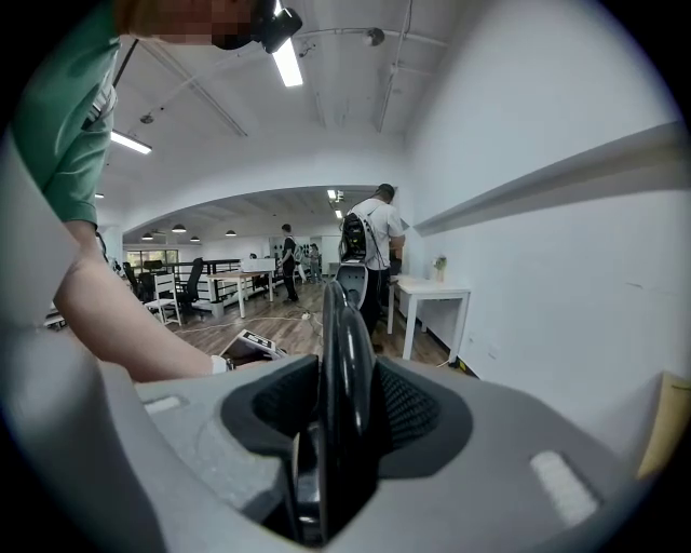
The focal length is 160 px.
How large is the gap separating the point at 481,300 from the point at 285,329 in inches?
95.08

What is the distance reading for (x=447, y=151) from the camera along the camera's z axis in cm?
122.1

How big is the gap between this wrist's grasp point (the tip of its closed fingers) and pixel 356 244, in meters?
1.37

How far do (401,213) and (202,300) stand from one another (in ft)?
13.87

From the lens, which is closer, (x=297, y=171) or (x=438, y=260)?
(x=438, y=260)

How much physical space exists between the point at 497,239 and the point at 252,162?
3.67 meters

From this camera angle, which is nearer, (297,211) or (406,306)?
(406,306)

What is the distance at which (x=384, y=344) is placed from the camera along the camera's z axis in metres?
1.90

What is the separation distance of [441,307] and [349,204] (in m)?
4.75

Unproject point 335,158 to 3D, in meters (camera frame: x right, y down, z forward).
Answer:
(-0.193, -1.947, 2.351)

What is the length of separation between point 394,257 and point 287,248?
7.625 ft

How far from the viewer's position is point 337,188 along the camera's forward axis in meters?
2.57

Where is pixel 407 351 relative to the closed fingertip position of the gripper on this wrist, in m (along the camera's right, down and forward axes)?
(0.568, 0.648, 1.272)

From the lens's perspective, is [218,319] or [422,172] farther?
[218,319]

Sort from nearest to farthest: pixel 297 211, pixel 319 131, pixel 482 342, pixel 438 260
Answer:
1. pixel 482 342
2. pixel 438 260
3. pixel 319 131
4. pixel 297 211

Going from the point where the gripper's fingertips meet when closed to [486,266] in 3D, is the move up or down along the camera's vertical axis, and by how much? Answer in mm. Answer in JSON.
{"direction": "up", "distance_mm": 131}

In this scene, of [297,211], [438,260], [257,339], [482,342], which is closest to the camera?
[257,339]

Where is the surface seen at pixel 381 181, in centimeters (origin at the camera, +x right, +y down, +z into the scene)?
(56.0, -151.5, 238.7)

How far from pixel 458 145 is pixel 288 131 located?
280.4 cm

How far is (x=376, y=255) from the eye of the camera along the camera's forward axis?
1426 millimetres

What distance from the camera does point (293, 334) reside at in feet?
7.09

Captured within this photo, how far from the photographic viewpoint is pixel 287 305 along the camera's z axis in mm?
3512

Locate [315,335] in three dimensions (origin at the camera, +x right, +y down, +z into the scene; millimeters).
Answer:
(-431, 826, 2164)

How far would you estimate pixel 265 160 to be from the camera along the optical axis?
2.37 metres

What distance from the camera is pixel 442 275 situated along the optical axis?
1760 millimetres

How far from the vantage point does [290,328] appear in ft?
7.68

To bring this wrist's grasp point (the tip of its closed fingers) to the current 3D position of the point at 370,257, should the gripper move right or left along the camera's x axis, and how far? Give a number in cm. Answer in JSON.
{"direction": "right", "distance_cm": 21.8}
